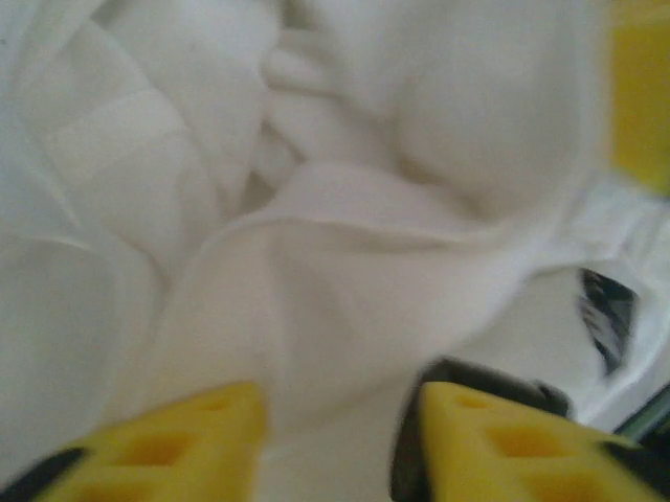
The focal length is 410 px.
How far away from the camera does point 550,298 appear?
0.240 metres

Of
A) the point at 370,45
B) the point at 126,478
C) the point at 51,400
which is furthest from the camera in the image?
the point at 370,45

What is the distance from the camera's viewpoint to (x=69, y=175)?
108 millimetres

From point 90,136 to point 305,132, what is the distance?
6.5cm

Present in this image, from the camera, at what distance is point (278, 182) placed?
14.0cm

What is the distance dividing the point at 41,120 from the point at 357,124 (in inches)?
3.78

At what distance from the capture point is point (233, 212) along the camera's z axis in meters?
0.132

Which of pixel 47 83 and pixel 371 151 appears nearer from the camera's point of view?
pixel 47 83

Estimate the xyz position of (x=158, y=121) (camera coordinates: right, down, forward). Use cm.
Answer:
(-5.1, -3.7, 11.8)

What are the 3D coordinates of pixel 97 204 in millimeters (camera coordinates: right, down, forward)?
(-66, -13, 113)

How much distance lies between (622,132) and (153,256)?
121mm

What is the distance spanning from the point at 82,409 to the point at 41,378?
0.049ft

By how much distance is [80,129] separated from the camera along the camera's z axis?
0.108 m

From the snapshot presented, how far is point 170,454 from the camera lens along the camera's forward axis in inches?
2.84

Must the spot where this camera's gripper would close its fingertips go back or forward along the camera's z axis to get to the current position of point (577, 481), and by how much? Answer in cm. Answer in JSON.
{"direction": "back", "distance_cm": 3.5}

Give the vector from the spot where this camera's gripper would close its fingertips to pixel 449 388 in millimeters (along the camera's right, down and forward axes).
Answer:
(22, -6, -8)

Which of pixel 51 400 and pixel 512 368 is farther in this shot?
pixel 512 368

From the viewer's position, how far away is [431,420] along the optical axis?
8.3 centimetres

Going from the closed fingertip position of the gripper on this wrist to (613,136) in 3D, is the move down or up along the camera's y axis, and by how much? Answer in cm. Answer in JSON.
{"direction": "up", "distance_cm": 5.8}

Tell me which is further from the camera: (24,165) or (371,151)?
(371,151)

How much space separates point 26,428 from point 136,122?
9.0 cm

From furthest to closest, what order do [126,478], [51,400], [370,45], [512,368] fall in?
[512,368], [370,45], [51,400], [126,478]

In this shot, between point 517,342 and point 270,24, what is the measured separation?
198 mm

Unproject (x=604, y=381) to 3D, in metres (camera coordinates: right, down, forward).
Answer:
(0.197, 0.096, 0.299)

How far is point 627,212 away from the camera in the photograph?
25.9 centimetres

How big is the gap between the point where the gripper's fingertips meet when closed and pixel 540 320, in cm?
18.6

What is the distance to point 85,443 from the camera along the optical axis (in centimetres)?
6.6
